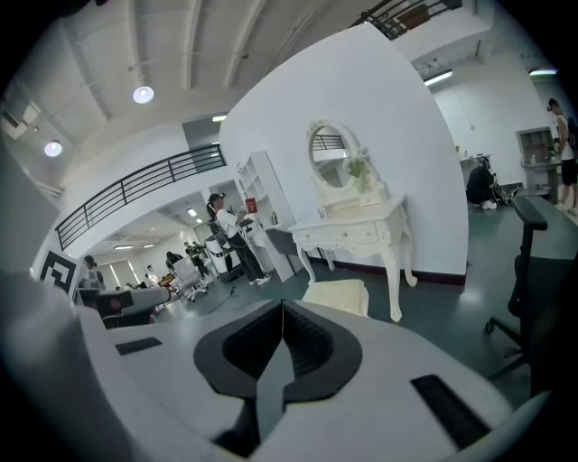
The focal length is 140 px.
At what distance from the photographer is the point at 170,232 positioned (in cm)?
395.2

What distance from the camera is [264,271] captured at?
243.5cm

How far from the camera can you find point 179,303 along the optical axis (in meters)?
2.504

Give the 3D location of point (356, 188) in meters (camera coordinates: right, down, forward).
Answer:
(0.579, -0.363, 1.033)

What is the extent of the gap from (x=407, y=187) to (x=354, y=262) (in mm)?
957

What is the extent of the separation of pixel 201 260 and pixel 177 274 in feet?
2.690

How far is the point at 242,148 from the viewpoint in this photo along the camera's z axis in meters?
2.421

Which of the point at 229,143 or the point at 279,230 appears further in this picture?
the point at 229,143

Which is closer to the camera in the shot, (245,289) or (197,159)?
(245,289)

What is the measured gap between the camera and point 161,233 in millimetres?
3781

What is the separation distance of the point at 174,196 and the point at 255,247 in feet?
8.348

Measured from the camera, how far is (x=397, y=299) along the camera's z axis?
2.304ft

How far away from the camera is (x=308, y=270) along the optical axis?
4.870ft

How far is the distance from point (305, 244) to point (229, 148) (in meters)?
3.140

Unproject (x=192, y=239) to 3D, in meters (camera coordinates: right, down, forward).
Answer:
(-3.317, 0.269, 4.339)

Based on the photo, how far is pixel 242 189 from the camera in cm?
268.6

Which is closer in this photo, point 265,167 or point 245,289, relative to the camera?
point 265,167
